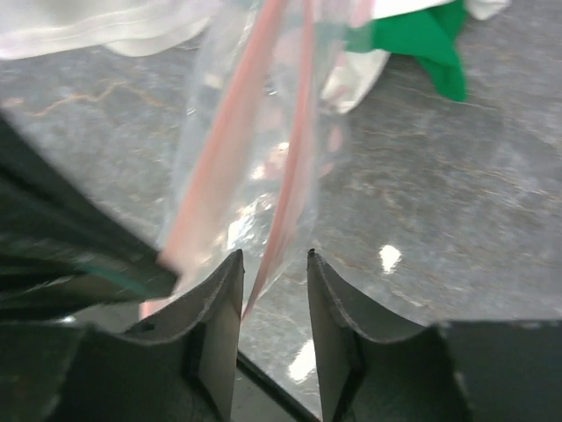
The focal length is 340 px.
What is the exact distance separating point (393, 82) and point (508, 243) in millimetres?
202

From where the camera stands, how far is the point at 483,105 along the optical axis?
1.120ft

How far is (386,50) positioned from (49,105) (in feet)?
1.48

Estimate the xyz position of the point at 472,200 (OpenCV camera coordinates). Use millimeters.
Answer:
(197, -12, 348)

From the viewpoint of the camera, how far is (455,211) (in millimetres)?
353

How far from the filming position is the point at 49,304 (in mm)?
111

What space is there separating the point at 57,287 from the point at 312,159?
31.2 cm

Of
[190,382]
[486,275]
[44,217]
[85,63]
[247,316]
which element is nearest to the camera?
[190,382]

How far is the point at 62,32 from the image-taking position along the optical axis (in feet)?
0.63

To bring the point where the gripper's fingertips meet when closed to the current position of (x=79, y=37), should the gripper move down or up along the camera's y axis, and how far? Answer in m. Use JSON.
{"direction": "up", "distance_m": 0.121}

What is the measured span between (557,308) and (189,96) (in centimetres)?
45.9

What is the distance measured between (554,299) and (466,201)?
0.411ft

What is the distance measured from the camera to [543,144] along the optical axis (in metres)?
0.33

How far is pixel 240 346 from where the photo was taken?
1.385ft

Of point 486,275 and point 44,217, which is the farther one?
point 486,275

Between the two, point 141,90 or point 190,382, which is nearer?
point 190,382

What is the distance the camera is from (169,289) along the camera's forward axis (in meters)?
0.13

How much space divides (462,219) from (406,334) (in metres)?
0.33

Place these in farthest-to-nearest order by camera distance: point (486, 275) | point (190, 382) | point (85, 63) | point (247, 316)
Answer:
point (85, 63), point (247, 316), point (486, 275), point (190, 382)

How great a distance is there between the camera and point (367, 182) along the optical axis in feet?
1.23

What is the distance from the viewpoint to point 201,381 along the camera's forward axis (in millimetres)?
64

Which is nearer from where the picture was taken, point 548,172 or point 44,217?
point 44,217

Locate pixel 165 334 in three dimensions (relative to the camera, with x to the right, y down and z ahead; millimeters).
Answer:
(-23, 24, 68)

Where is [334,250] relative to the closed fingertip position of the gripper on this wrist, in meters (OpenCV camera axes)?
(0.063, 0.022, 0.237)

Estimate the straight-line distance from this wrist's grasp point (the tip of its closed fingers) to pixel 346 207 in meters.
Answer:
0.24

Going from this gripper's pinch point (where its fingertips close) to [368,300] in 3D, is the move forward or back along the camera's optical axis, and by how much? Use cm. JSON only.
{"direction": "back", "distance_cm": 5.5}

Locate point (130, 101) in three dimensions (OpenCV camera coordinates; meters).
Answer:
(-0.194, -0.143, 0.444)
